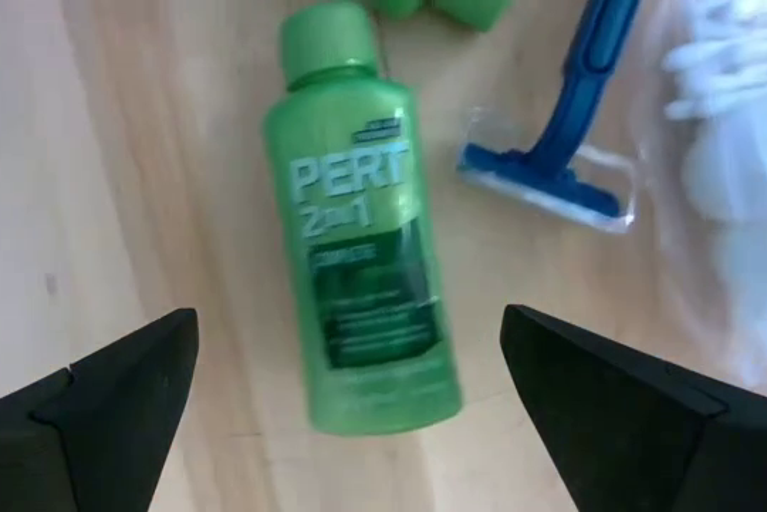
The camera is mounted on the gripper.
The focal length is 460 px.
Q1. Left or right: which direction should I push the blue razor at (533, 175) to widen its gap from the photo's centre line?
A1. right

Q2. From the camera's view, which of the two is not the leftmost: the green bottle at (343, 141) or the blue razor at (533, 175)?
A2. the blue razor

